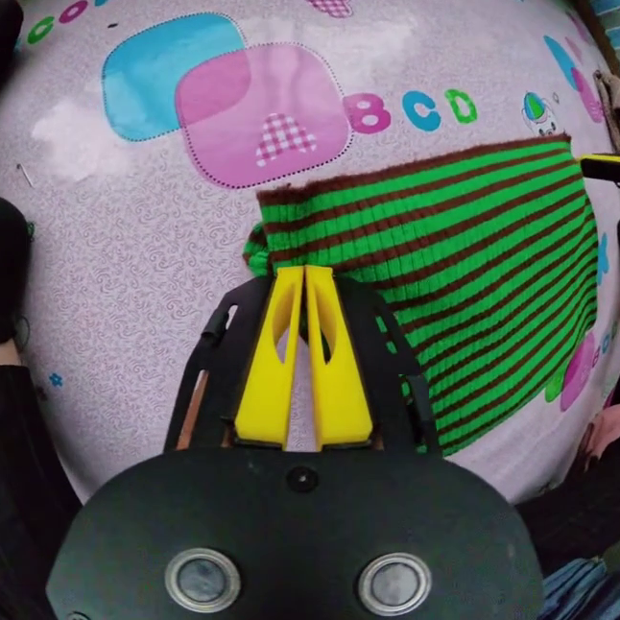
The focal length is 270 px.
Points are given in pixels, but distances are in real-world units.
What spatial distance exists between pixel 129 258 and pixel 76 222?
0.052 metres

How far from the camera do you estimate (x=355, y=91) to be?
155 mm

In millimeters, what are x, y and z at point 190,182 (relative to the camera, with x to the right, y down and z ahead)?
(-76, -79, 148)

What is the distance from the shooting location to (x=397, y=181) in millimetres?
169

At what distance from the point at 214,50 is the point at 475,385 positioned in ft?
1.087

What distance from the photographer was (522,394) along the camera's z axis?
20.3 cm

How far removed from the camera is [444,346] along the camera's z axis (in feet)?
0.625

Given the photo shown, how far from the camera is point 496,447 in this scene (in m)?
0.256

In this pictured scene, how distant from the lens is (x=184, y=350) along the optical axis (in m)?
0.168

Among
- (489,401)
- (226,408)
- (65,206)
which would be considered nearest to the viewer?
(226,408)

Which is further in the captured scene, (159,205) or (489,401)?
(489,401)

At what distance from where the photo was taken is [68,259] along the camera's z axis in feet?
0.457

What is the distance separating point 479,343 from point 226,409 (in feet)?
0.673

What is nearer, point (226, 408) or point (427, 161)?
point (226, 408)

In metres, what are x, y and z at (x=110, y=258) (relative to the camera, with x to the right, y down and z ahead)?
(-0.132, -0.031, 0.147)

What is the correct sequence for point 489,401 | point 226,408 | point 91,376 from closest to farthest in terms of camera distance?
point 226,408 < point 91,376 < point 489,401

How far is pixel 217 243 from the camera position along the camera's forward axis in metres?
0.159

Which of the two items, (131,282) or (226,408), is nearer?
(226,408)

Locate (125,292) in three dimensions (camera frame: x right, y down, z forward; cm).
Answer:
(-12.1, -0.9, 15.3)

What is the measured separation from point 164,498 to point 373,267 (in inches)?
6.02

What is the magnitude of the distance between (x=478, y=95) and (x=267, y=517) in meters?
0.319

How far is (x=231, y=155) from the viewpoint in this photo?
0.490 ft

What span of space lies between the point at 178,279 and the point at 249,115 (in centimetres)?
11.8
